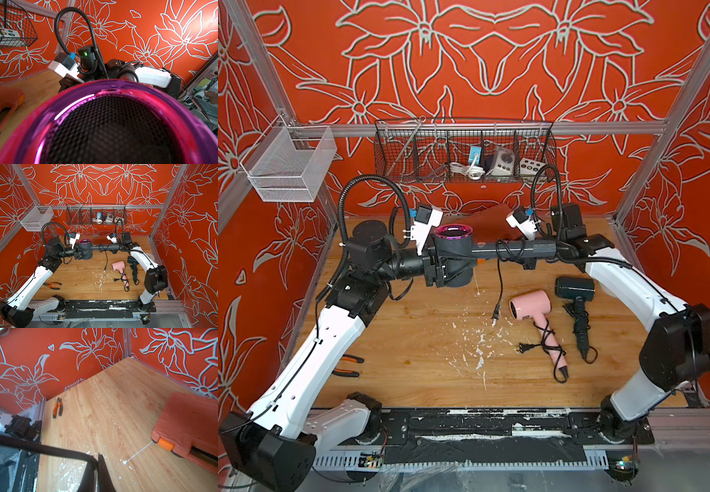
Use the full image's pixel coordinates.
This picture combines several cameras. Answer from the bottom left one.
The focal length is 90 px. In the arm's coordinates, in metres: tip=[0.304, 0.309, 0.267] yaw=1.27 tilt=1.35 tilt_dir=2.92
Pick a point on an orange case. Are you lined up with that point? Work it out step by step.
Orange case: at (194, 420)
Where the gripper would land if it went straight down: (97, 460)
Error right in the image: about 0.233 m
Error up in the image: about 0.143 m
Image right, in the arm's axes = (cos(yaw), sin(yaw)) = (cos(1.27), sin(1.27)) = (0.296, 0.955)
Image up, in the arm's axes = (-sin(yaw), cos(yaw)) = (-0.955, 0.296)
Move = error right * image right + error up * image up = 0.233 * (0.296, 0.955) + 0.143 * (-0.955, 0.296) = (-0.068, 0.265) m
Goal = tip + move = (0.304, 0.309) + (-0.068, 0.265) = (0.236, 0.574) m
Distance to move = sqrt((-0.068)^2 + 0.265^2) = 0.274 m
Lined up (within 0.02 m)? 0.274 >= 0.02, so no
